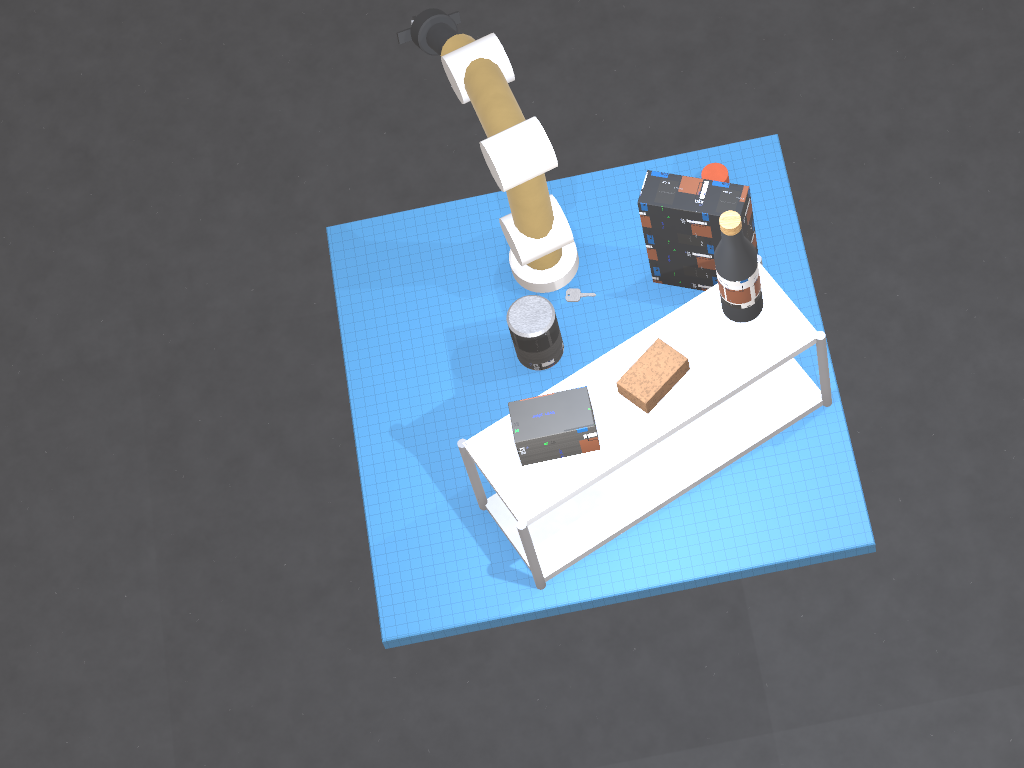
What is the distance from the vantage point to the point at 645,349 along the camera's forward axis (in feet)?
13.235

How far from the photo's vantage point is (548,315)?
419.3 centimetres

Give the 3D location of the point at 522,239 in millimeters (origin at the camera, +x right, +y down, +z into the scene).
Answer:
(16, -219, 4237)

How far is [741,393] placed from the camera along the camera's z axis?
4190 millimetres

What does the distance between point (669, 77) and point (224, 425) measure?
1.080 m

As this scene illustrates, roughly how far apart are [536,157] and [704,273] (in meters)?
0.370

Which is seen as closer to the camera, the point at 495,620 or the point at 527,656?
the point at 495,620

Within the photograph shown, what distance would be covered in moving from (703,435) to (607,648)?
2.367 ft

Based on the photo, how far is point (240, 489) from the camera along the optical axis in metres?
5.025

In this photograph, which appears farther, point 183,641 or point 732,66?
point 732,66

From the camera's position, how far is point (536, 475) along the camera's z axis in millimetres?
3960

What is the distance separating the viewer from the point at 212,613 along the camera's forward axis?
4912 millimetres

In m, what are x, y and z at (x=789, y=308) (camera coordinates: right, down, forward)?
(0.400, -0.109, 4.032)

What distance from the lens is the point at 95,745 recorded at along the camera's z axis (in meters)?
4.822

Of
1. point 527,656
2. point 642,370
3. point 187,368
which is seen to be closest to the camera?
point 642,370

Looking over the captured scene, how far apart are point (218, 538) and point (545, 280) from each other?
98.4 cm

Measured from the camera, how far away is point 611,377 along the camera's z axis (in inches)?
158.26
